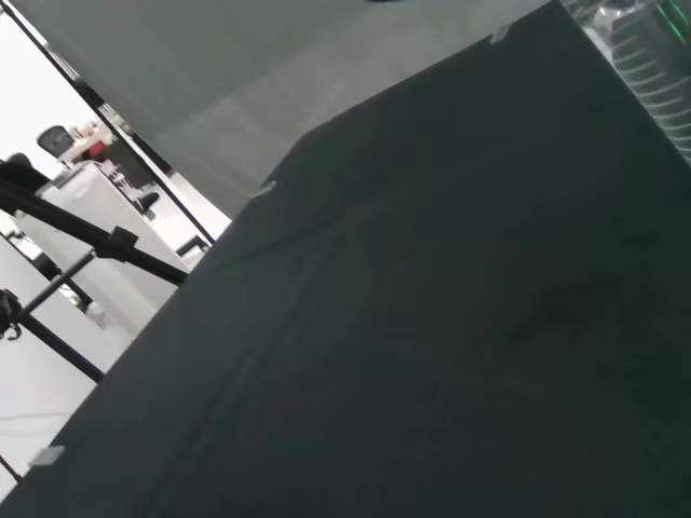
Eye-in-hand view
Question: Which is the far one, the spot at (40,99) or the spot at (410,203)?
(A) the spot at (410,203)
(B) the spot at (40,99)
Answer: (B) the spot at (40,99)

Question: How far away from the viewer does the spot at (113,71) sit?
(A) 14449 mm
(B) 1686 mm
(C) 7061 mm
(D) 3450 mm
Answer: (B) 1686 mm

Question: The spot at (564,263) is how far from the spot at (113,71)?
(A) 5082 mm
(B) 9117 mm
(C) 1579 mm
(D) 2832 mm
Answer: (C) 1579 mm

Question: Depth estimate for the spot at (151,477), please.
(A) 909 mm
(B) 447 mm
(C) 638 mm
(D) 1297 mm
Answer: (B) 447 mm

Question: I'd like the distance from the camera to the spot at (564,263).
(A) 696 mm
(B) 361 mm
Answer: (B) 361 mm

